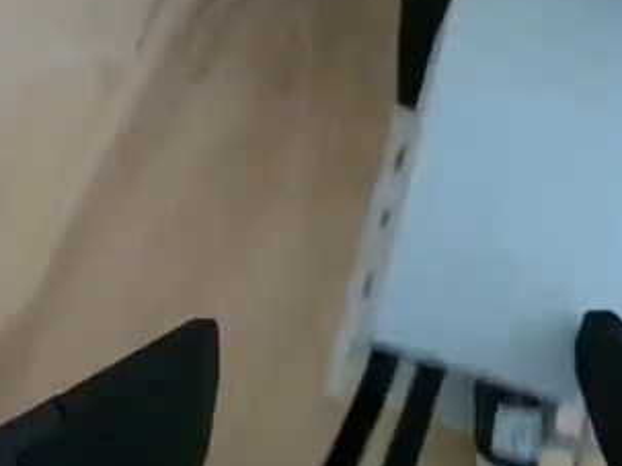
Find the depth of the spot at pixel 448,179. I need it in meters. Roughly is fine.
Its depth is about 0.11 m.

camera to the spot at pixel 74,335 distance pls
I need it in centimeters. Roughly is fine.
The camera is 14 cm from the spot at pixel 74,335.

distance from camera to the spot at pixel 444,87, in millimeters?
Estimated at 114 mm.

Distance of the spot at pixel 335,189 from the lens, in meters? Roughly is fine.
About 0.16 m.

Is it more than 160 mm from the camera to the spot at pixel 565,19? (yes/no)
No

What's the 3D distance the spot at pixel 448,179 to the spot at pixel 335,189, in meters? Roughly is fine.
~0.05 m

